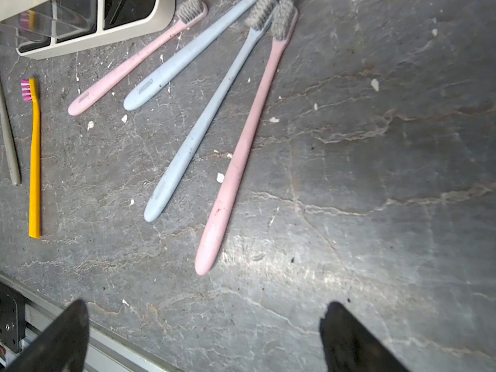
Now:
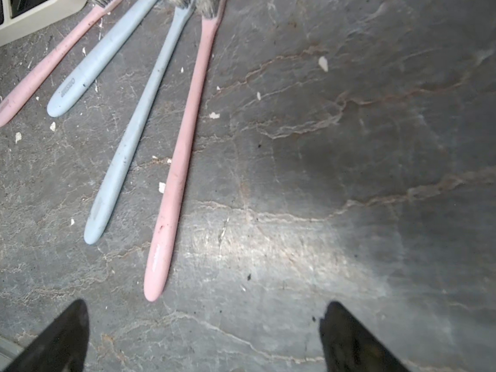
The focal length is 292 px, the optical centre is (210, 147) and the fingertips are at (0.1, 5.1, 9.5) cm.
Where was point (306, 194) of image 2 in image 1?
[350, 191]
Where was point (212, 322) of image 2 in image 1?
[253, 298]
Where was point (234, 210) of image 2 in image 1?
[284, 201]
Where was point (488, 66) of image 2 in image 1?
out of view
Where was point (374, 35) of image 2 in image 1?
[421, 65]
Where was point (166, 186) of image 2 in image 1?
[225, 176]
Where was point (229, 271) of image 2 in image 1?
[275, 254]
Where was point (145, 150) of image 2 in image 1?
[208, 144]
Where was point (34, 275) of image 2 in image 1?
[89, 247]
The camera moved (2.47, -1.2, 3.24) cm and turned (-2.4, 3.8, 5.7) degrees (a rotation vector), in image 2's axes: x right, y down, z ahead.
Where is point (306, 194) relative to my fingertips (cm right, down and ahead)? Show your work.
In image 1: (350, 191)
Lens distortion: small
Without the rotation = (350, 191) rotated by (2.4, -3.8, -5.7) degrees = (329, 165)
Shift in y = 165 - 194 = -29 px
Pixels from centre = 165 - 147 = 18 px
Depth = (focal length * move down - pixels from centre * move ahead) / shift = (292 * (-1.2) - 18 * 3.24) / (-29) = (-350.4 - 58.32) / (-29) = -408.72 / (-29) = 14.1 cm
Right of the camera: about 4.6 cm
Down from the camera: about 2.1 cm
From the fingertips = (right, down, depth) - fingertips = (4.6, 2.1, 14.1) - (0.1, 5.1, 9.5) = (4.5, -3.0, 4.6) cm
Would closing now pinch that exact spot? no
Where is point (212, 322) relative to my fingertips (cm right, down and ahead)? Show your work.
In image 1: (253, 298)
Lens distortion: small
Without the rotation = (253, 298) rotated by (2.4, -3.8, -5.7) degrees = (246, 278)
Shift in y = 278 - 322 = -44 px
Pixels from centre = 278 - 147 = 131 px
Depth = (focal length * move down - pixels from centre * move ahead) / shift = (292 * (-1.2) - 131 * 3.24) / (-44) = (-350.4 - 424.44) / (-44) = -774.84 / (-44) = 17.6 cm
Right of the camera: about 0.1 cm
Down from the camera: about 9.9 cm
From the fingertips = (right, down, depth) - fingertips = (0.1, 9.9, 17.6) - (0.1, 5.1, 9.5) = (0.0, 4.8, 8.1) cm
Would closing now pinch that exact spot? no
